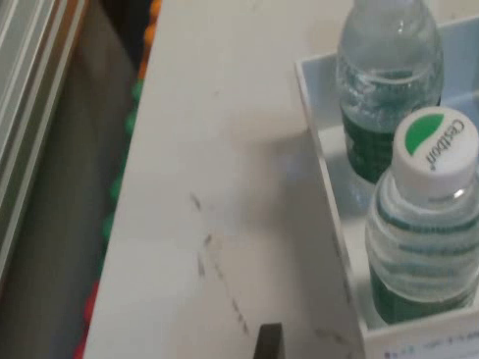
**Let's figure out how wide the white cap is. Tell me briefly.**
Around 3.1 cm across.

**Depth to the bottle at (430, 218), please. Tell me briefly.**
24.6 cm or so.

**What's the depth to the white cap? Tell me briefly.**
Roughly 22.4 cm.

